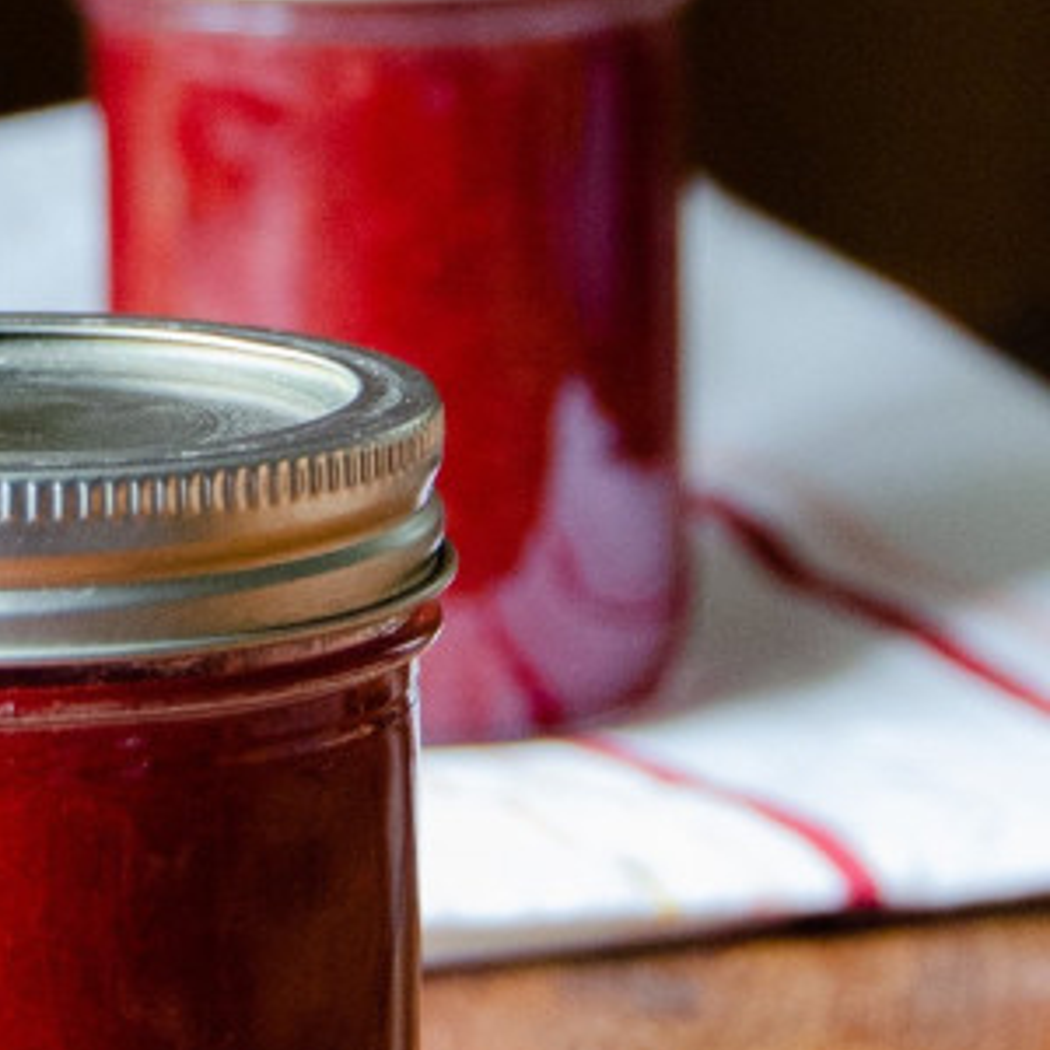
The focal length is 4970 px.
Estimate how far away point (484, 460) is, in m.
0.598
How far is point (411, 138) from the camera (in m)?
0.587
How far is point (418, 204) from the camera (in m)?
0.589
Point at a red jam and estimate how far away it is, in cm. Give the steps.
Position in the image: (449, 281)
Edges: (281, 8), (666, 652)
Apparent size = sqrt((666 - 281)^2 + (652 - 8)^2) = 750 px
Physical size ≈ 9.0 cm
Distance = focal length * physical size / apparent size = 4970 * 9.0 / 750 = 59.6 cm
